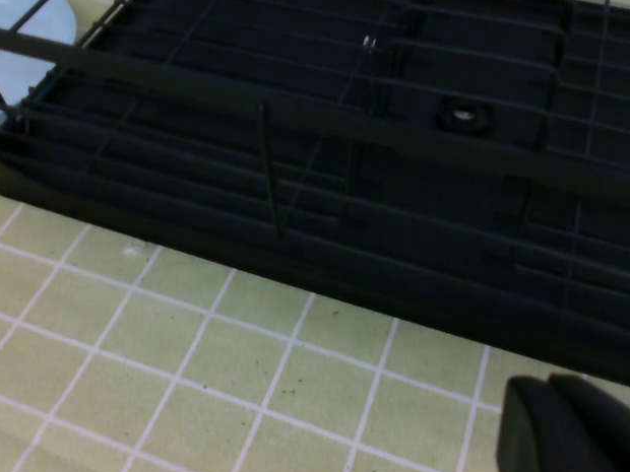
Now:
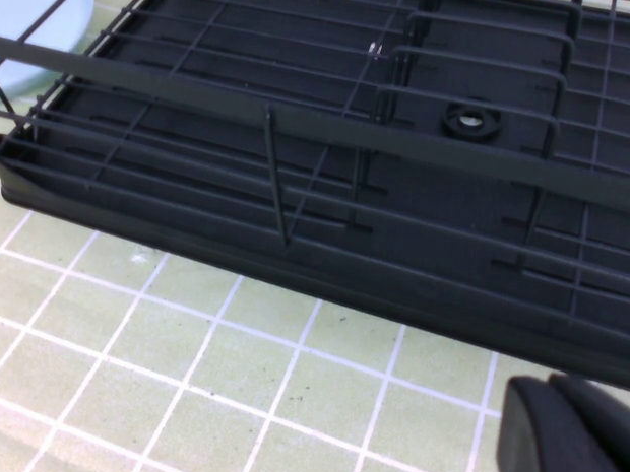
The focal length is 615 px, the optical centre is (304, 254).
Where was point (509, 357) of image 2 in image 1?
[501, 351]
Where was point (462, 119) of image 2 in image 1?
[456, 113]
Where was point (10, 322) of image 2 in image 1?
[2, 315]
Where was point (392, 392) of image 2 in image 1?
[385, 385]
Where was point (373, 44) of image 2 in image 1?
[367, 37]
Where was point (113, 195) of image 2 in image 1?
[105, 188]
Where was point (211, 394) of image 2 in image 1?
[204, 387]
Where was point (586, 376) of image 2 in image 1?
[578, 369]
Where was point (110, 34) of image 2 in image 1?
[103, 25]
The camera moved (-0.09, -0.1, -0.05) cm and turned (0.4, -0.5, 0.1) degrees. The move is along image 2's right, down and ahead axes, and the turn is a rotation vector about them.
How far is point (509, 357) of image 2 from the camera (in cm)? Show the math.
Same point in image 1: (501, 351)
Lens distortion: small
Corrected for the turn = (501, 351) rotated by (-0.4, 0.5, -0.1) degrees = (507, 355)
Disparity in x = 507 − 509 = -2 px, too small to triangulate
Depth by eye ≈ 31.1 cm
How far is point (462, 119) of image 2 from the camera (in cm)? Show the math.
Same point in image 1: (456, 113)
Lens distortion: small
Corrected for the turn = (456, 113) rotated by (-0.4, 0.5, -0.1) degrees = (461, 117)
Disparity in y = 117 − 119 = -2 px, too small to triangulate
Depth by eye ≈ 38.8 cm
